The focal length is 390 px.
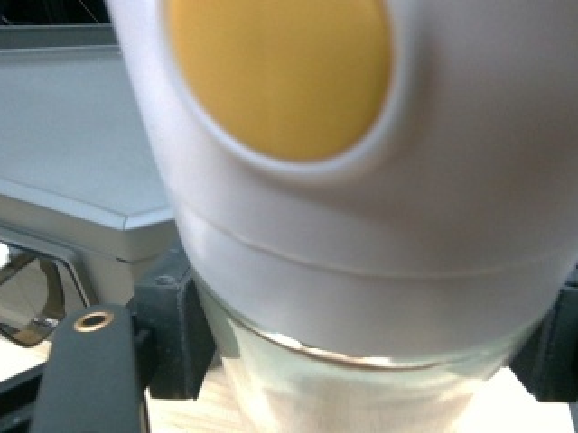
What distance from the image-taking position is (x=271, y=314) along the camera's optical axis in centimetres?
6.2

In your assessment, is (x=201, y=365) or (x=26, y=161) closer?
(x=201, y=365)

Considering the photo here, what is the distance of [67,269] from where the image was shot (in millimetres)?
183

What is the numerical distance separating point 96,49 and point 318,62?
42.5 cm

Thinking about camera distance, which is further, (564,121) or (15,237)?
(15,237)

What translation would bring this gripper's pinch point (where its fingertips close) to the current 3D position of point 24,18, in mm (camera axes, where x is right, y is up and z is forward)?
(-258, 188, 262)

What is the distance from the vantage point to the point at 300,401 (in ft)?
0.241

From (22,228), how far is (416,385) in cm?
19.8

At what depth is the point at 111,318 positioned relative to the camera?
0.227ft

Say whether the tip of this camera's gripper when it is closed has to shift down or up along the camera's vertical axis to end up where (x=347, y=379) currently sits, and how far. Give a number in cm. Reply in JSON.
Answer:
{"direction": "down", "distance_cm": 2.1}

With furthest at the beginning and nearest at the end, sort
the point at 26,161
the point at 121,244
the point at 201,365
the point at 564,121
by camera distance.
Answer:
1. the point at 26,161
2. the point at 121,244
3. the point at 201,365
4. the point at 564,121

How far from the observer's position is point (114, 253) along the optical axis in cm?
17.8

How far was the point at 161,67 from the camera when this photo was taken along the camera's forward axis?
1.74 inches

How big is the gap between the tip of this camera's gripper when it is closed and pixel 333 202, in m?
0.068

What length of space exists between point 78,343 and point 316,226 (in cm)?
4.4

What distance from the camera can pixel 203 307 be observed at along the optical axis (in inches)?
3.15

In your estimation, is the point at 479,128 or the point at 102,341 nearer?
the point at 479,128

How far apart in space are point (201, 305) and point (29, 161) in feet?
0.690

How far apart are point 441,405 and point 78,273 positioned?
0.167m

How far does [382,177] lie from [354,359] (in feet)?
0.114

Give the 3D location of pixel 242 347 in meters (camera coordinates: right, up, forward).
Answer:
(-0.008, -0.024, 0.072)

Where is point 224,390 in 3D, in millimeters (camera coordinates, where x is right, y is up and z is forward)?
(-41, -114, 260)

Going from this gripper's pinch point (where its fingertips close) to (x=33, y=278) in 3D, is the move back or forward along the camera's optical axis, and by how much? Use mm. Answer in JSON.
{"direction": "forward", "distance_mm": 78}

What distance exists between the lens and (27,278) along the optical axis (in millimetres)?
190

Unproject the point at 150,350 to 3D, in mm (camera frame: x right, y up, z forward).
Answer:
(-25, -24, 73)

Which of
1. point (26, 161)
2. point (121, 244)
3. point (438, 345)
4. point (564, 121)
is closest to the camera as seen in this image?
point (564, 121)

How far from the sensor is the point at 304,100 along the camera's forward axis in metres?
0.040
